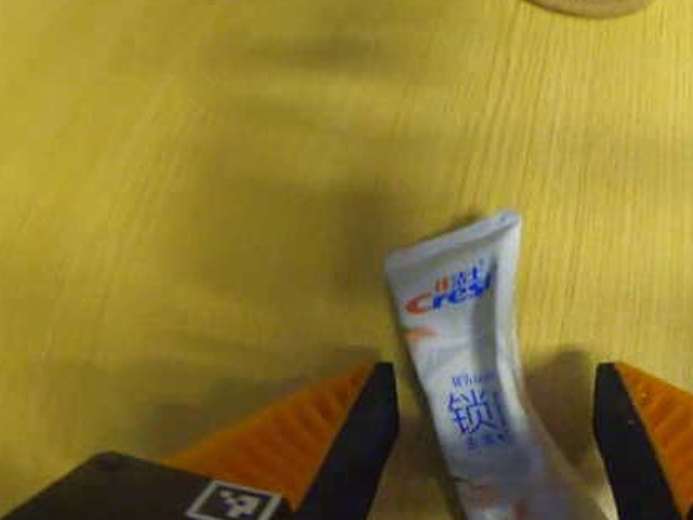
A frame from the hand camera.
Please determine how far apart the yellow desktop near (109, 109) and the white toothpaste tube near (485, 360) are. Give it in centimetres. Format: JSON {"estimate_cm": 19.0}
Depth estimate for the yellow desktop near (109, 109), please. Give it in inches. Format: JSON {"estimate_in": 8.4}
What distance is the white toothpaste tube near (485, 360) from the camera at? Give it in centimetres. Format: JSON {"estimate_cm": 14.8}
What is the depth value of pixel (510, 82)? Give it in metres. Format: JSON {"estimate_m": 0.188}
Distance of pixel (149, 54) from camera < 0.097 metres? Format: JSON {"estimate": false}
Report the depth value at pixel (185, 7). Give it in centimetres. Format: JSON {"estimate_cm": 22.7}
